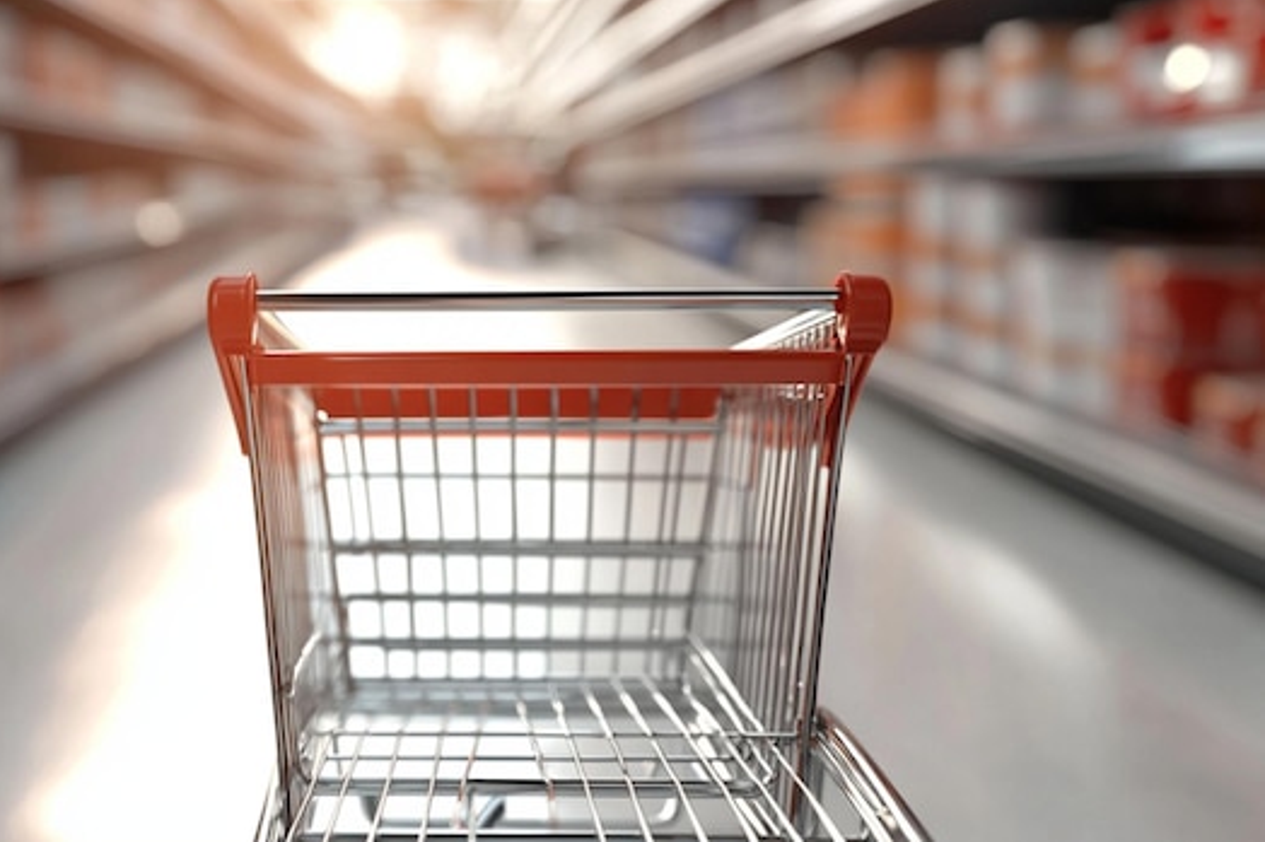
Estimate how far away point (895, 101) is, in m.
3.59
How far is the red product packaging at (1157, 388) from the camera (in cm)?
235.5
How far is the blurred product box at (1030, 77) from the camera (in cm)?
273.6
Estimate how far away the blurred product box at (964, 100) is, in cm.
313.9
